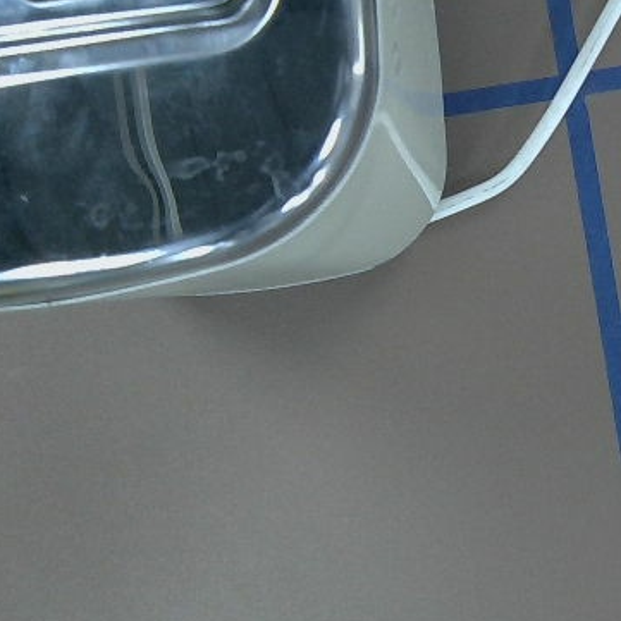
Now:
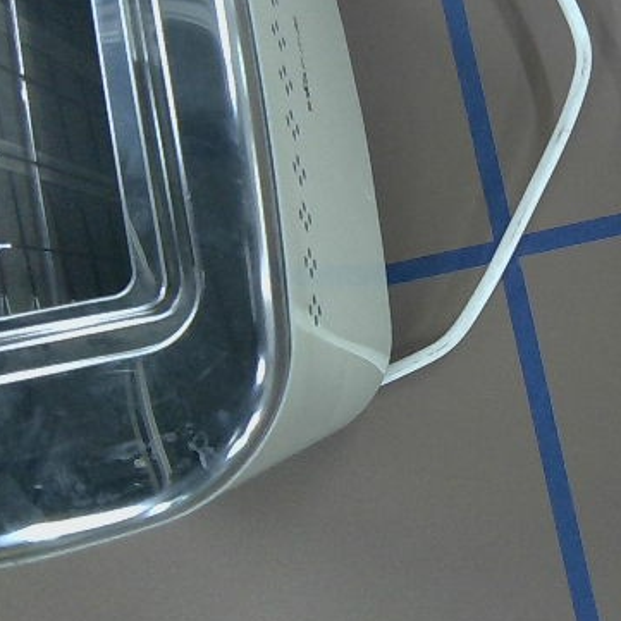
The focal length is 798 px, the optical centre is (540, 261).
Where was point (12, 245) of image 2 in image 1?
out of view
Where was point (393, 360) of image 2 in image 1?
[445, 195]
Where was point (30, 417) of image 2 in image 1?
[72, 120]
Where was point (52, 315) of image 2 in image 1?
[101, 4]
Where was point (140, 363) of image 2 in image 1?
[205, 66]
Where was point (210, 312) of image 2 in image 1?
[292, 11]
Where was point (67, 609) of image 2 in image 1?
[83, 443]
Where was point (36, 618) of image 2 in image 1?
[50, 450]
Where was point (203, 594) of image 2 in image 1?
[229, 434]
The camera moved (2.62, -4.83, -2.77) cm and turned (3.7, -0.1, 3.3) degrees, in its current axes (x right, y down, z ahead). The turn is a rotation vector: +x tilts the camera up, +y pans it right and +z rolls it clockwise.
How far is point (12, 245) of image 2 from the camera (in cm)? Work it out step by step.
Match in image 1: out of view, so can't triangulate
Depth by eye ≈ 20.8 cm
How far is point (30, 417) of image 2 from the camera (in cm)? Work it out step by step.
Match in image 1: (72, 120)
Lens distortion: small
Without the rotation = (72, 120) rotated by (-3.7, 0.1, -3.3) degrees = (72, 199)
Shift in y = 199 − 417 = -218 px
Pixels from centre = 199 − 261 = -62 px
Depth = (focal length × move down − pixels from centre × move ahead) / shift = (798 × (-4.83) − (-62) × (-2.77)) / (-218) = (-3854.34 − 171.74) / (-218) = -4026.08 / (-218) = 18.5 cm
